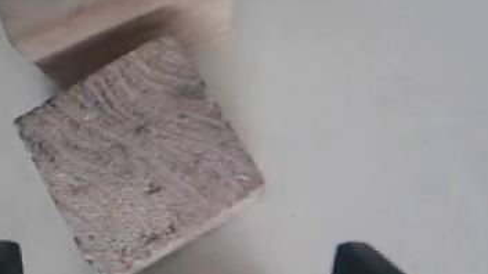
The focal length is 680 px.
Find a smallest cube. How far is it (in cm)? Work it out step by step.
Pixel: (144, 166)
Edges: (90, 75), (187, 241)
Apparent size = sqrt((187 - 90)^2 + (241 - 75)^2) = 192 px
True size: about 5.0 cm
Depth = focal length * true size / apparent size = 680 * 5.0 / 192 = 17.7 cm
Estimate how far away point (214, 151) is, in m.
0.17
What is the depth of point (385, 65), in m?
0.22
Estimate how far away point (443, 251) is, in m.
0.21
